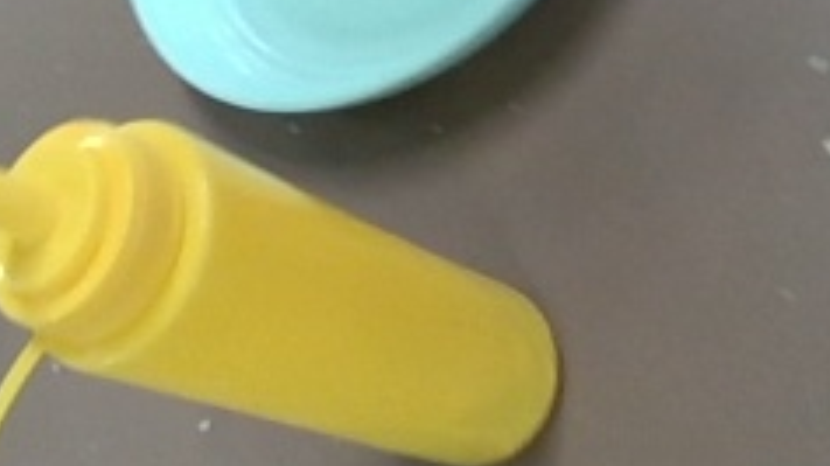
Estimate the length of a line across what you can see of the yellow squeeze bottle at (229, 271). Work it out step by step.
True size ~ 4.3 cm
Endpoints: (197, 400), (256, 169)
Size in pixels = sqrt((256 - 197)**2 + (400 - 169)**2) = 238 px
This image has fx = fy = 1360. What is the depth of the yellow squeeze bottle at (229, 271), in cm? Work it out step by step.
Depth = focal length * true size / size in pixels = 1360 * 4.3 / 238 = 24.6 cm
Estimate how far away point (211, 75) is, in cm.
41.6
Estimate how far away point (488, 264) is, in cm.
36.4
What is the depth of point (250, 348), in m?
0.240
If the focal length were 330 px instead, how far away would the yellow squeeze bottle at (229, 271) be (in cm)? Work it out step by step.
Depth = focal length * true size / size in pixels = 330 * 4.3 / 238 = 6.0 cm
